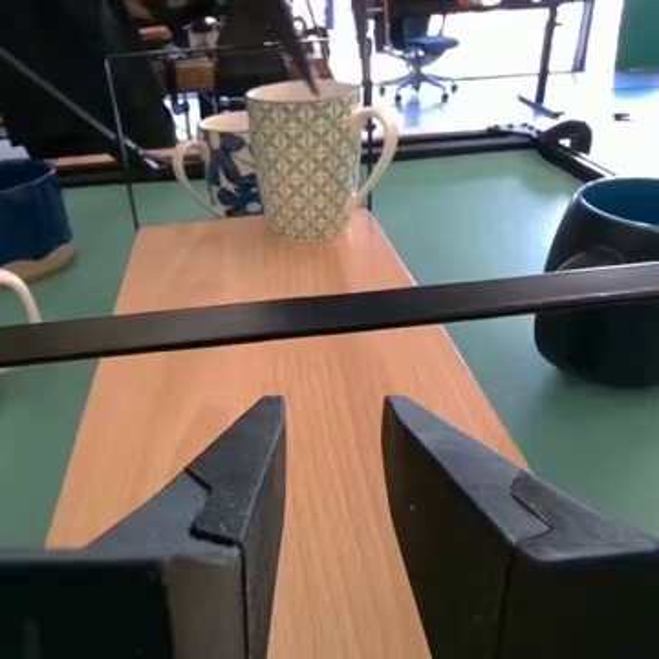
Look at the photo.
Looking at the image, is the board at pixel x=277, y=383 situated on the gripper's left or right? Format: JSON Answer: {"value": "left"}
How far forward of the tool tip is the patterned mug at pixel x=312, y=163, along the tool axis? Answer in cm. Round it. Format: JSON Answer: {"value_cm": 36}
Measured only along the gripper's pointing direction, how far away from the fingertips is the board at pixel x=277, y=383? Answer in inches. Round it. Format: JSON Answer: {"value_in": 7}
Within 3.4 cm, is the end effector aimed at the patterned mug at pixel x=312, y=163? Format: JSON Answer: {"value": true}
